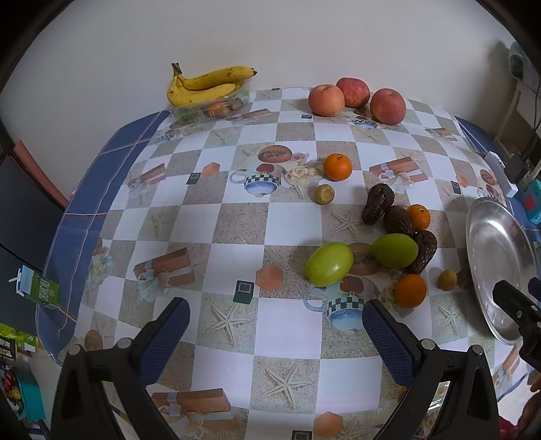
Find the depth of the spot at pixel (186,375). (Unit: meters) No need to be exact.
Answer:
0.18 meters.
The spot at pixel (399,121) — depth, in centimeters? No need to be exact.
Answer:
31 centimeters.
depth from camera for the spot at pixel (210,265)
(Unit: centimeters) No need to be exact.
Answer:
24 centimeters.
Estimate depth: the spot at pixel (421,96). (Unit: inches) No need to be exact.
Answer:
14 inches.
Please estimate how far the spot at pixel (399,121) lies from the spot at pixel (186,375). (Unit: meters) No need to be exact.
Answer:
0.53 meters.
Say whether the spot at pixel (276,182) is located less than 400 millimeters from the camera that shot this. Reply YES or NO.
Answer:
YES.
